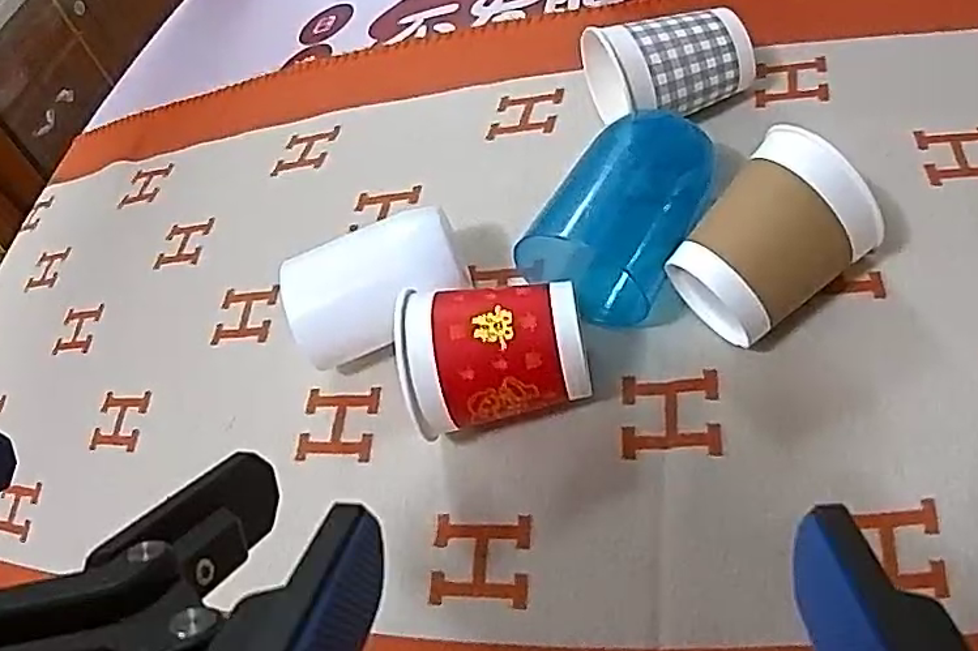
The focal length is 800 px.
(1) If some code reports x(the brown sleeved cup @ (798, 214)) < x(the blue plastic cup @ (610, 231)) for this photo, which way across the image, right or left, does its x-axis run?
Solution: left
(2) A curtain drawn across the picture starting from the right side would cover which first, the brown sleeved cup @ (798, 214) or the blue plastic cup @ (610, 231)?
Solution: the brown sleeved cup
